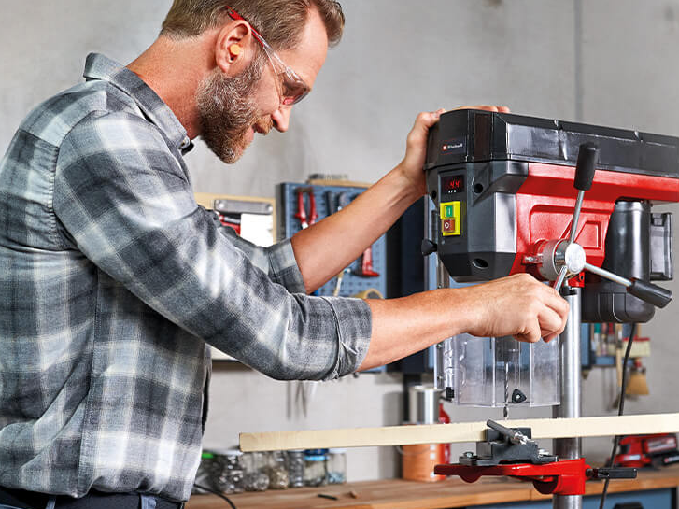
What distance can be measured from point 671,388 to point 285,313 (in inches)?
137

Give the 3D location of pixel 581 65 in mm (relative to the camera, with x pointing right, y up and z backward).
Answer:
(1072, 835, -4746)

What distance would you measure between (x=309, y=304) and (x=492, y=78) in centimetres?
322

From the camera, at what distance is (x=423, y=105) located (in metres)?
4.27

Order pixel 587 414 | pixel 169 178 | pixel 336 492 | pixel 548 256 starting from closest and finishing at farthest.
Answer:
pixel 169 178 → pixel 548 256 → pixel 336 492 → pixel 587 414

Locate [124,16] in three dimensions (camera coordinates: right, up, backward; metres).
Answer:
(-0.72, 0.79, -3.61)

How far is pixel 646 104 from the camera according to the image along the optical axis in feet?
15.1

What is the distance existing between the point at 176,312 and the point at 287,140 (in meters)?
2.62

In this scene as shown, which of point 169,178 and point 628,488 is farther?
point 628,488

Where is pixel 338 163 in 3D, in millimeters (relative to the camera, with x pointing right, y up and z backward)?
(-3, 338, -4012)

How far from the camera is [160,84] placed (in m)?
1.54

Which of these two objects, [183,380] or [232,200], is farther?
[232,200]

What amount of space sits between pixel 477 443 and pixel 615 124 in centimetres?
337

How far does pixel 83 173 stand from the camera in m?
1.31

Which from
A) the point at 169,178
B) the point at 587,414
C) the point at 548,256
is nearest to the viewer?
the point at 169,178

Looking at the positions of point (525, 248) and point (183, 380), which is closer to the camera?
point (183, 380)

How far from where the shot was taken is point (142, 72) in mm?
1543

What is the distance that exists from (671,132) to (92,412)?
3701mm

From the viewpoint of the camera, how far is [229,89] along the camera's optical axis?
155 centimetres

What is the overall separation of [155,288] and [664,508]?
301cm

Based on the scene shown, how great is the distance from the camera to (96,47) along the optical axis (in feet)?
11.7

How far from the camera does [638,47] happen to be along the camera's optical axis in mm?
4650

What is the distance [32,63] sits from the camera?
11.2 ft
